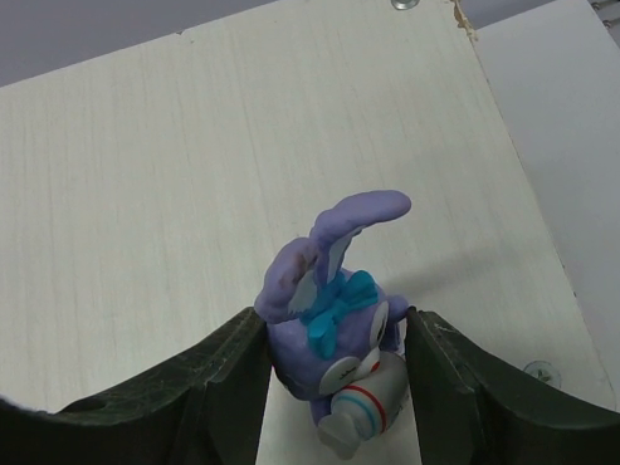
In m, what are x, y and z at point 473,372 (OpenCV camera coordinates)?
(0.029, 0.025, 0.086)

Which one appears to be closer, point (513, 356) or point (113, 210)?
point (513, 356)

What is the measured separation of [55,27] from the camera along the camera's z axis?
448 millimetres

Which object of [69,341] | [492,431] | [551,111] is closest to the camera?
[492,431]

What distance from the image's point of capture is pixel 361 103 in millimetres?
195

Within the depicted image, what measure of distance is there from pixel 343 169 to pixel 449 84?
0.176 feet

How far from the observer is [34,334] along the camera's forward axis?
19.3 cm

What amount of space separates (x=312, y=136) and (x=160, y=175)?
2.50 inches

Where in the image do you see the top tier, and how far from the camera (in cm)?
(130, 180), 20.5 cm

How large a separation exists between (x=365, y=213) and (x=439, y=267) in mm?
85

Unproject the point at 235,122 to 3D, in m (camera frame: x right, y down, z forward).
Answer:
(-0.030, -0.045, 0.204)

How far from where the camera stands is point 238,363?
10.2 cm

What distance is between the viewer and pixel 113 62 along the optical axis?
0.23 m

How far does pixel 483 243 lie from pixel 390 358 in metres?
0.06

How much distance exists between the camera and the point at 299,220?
7.31 inches

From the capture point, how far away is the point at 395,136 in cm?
18.8

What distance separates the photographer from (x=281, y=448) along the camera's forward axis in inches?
6.47

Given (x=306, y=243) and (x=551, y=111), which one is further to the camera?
(x=551, y=111)

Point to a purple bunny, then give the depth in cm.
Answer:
(323,300), 11.5 cm
